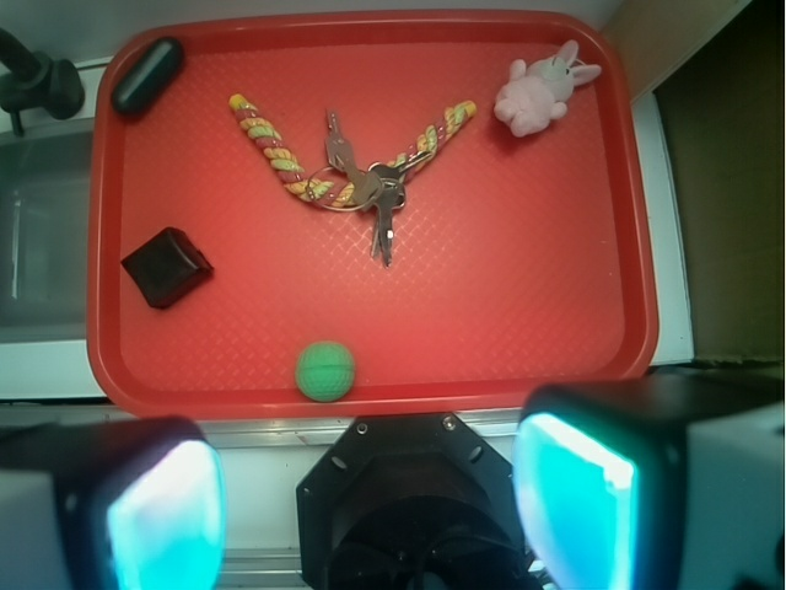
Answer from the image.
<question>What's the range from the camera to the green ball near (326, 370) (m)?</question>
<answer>That's 0.263 metres.</answer>
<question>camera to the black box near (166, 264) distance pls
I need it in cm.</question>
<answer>27.8 centimetres from the camera.</answer>
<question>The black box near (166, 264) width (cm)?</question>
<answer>Around 4.9 centimetres, I'd say.</answer>
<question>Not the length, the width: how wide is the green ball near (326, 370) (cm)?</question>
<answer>Best guess: 3.9 centimetres.</answer>
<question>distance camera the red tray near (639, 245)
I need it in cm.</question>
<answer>29.2 centimetres.</answer>
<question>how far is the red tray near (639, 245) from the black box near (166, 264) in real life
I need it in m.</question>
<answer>They're about 0.343 metres apart.</answer>
